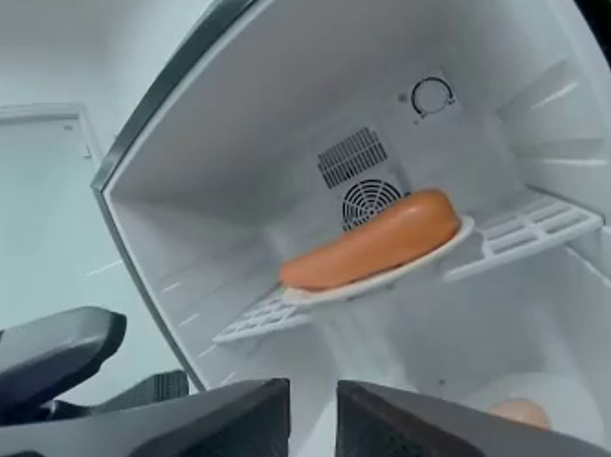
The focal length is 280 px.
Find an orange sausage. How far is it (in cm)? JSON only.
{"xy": [369, 245], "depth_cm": 19.5}
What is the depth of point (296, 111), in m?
0.277
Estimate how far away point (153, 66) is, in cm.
119.5
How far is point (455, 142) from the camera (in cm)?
28.1
